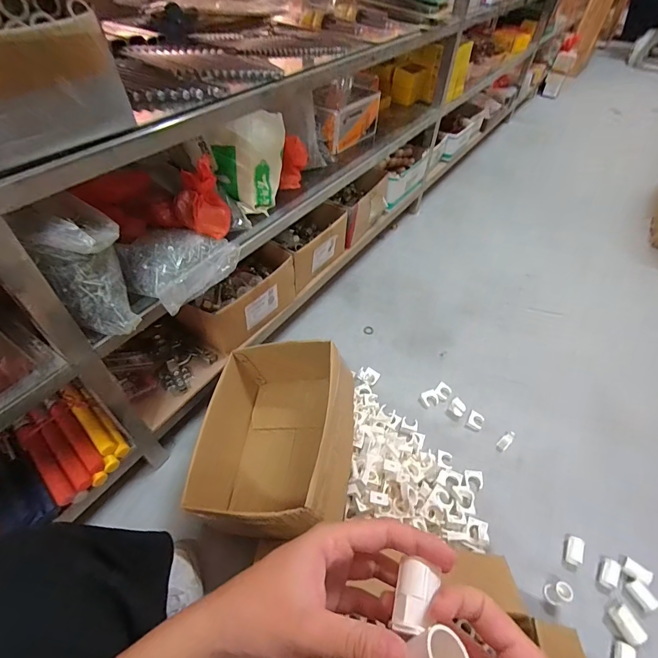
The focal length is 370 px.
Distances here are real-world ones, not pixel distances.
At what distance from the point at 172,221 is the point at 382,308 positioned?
0.602 meters

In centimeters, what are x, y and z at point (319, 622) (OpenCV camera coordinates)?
(-0.4, 14.3, 18.2)

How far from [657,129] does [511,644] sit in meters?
2.536

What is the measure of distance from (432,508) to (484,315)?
56.6cm

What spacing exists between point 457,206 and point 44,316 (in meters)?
1.310

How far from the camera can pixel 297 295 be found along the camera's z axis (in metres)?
0.878

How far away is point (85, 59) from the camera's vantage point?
0.320m

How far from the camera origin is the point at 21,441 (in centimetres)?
56.9

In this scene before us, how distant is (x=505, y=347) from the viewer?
3.063ft

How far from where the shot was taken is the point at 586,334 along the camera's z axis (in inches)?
37.33

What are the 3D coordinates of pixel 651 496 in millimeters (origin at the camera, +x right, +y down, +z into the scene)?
(612, 319, 712)

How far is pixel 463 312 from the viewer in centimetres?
102.6

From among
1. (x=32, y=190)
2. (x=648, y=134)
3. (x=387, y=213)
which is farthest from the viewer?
(x=648, y=134)

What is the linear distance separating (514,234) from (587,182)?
0.559m

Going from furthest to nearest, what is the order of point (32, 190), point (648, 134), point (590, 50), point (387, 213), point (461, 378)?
1. point (590, 50)
2. point (648, 134)
3. point (387, 213)
4. point (461, 378)
5. point (32, 190)

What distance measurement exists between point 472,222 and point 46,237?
1.271 meters

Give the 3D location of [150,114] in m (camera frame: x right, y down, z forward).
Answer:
(-0.214, -0.258, 0.451)

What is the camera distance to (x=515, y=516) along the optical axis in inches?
26.80

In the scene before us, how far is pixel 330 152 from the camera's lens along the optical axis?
83.8 cm

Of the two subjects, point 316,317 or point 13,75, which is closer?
point 13,75

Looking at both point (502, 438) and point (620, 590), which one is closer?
point (620, 590)

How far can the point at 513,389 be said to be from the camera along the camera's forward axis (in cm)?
85.0
